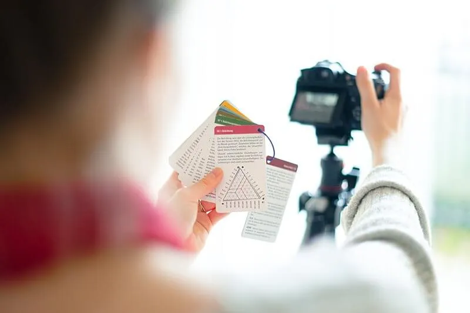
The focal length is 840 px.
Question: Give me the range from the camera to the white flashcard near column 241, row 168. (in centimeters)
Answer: The camera is 101.0 cm from the white flashcard near column 241, row 168.

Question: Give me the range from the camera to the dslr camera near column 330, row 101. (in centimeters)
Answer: The camera is 120.0 cm from the dslr camera near column 330, row 101.

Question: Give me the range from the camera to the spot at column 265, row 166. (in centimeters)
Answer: The camera is 102.3 cm from the spot at column 265, row 166.

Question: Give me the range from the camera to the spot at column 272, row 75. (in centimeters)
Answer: The camera is 144.1 cm from the spot at column 272, row 75.

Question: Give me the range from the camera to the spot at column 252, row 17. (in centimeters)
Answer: The camera is 142.3 cm from the spot at column 252, row 17.

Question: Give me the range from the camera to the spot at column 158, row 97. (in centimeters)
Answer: The camera is 71.9 cm from the spot at column 158, row 97.

